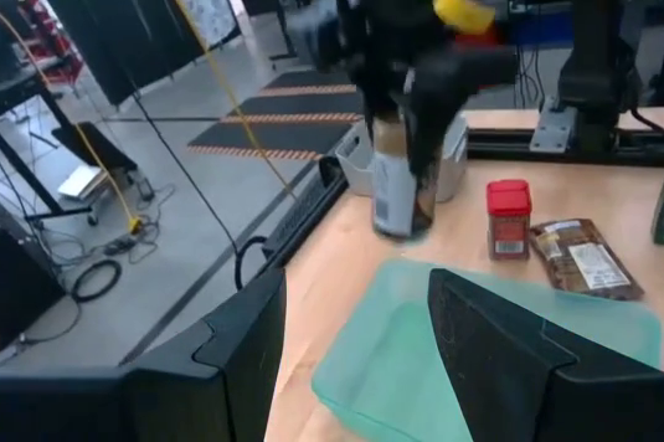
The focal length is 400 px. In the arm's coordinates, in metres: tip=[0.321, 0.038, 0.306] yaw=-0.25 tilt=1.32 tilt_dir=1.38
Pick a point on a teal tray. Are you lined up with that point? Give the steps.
Teal tray: pixel (381, 384)
Spot straight below the gripper: below the picture
Error right in the picture: about -0.020 m
Error up in the picture: about 0.171 m
Picture right, in the arm's axes = (cos(yaw), sin(yaw)) = (cos(-0.25), sin(-0.25)) = (0.969, -0.247)
Picture up, in the arm's axes = (-sin(yaw), cos(yaw)) = (0.247, 0.969)
Move = error right * picture right + error up * picture up = -0.020 * (0.969, -0.247) + 0.171 * (0.247, 0.969) = (0.023, 0.171) m
New position = tip + move = (0.321, 0.038) + (0.023, 0.171) = (0.344, 0.209) m
Length of the move = sqrt(0.023^2 + 0.171^2) = 0.173 m
Lined up (within 0.02 m)? 0.173 >= 0.02, so no
